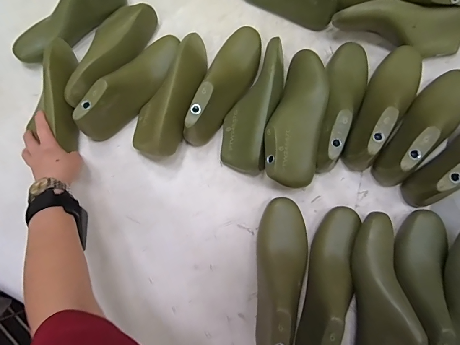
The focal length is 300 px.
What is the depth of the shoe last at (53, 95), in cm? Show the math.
Edge pixels: (60, 38), (61, 146)
True span ≈ 18.7 cm
Span in pixels = √((61 − 60)² + (146 − 38)²) = 108 px
Distance from the camera = focal length × true span / span in pixels = 300 × 18.7 / 108 = 51.9 cm
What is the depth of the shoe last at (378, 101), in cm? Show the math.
Edge pixels: (412, 47), (351, 170)
True span ≈ 22.0 cm
Span in pixels = √((412 − 351)² + (170 − 47)²) = 137 px
Distance from the camera = focal length × true span / span in pixels = 300 × 22.0 / 137 = 48.2 cm
